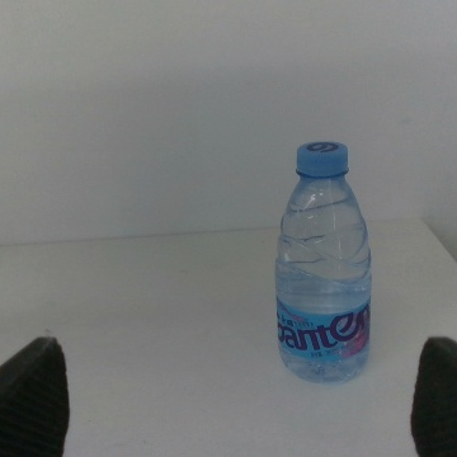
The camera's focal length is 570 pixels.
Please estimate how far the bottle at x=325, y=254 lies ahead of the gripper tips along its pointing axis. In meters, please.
Close to 0.239 m.
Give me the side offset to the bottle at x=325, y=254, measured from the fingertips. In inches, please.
About 2.6 in right, I think.
